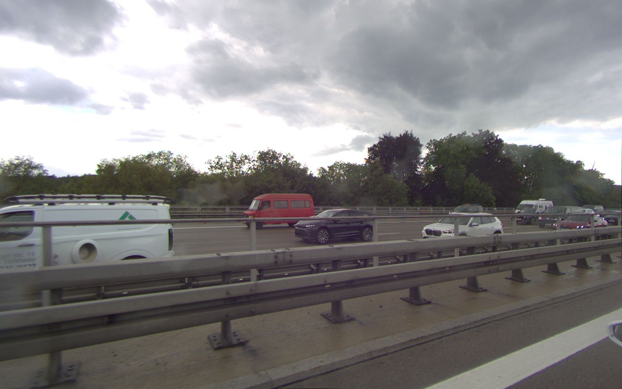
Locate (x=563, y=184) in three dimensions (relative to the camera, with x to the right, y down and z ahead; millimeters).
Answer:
(59210, -2878, 75610)

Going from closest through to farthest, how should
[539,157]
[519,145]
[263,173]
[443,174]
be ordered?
[263,173] → [443,174] → [539,157] → [519,145]

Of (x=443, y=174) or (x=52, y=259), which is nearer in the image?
(x=52, y=259)

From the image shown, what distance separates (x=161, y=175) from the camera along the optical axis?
1757 inches

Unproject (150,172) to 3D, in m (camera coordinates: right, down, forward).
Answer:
(-21.33, -3.04, 41.73)

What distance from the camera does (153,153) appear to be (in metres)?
74.6

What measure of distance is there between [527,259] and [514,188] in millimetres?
84411

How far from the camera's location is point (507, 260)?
520 cm

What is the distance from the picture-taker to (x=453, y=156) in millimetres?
60521

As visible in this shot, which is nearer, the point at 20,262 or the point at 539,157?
the point at 20,262

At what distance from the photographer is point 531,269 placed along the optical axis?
640cm

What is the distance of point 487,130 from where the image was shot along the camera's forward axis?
66.4m

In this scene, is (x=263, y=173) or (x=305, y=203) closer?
(x=305, y=203)

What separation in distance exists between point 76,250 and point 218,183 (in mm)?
35576

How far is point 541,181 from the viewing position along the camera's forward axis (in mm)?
74761

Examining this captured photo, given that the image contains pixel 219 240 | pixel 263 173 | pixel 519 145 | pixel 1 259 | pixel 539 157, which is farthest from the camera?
pixel 519 145

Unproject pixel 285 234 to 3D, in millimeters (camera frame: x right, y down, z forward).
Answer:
(-1569, 2039, 18190)

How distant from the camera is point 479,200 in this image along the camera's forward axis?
2435 inches

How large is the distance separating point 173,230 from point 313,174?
4137cm

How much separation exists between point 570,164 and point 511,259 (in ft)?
308

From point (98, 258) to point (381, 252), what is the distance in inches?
253

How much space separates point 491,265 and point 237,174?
3739 cm

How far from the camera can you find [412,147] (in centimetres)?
7172
